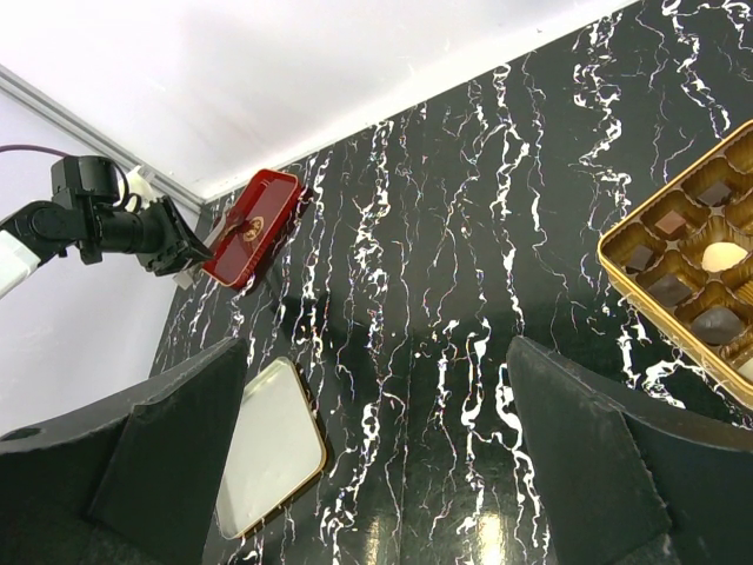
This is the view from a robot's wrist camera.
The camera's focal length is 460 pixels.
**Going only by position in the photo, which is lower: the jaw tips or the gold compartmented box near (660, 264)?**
The jaw tips are lower in the photo.

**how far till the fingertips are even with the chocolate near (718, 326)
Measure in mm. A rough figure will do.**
Roughly 128 mm.

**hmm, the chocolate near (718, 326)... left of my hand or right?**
I'm going with right.

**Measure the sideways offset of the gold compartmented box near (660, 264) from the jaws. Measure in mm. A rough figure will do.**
From here, 253 mm right.

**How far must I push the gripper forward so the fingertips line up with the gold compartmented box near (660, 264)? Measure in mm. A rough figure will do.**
About 197 mm along the axis.

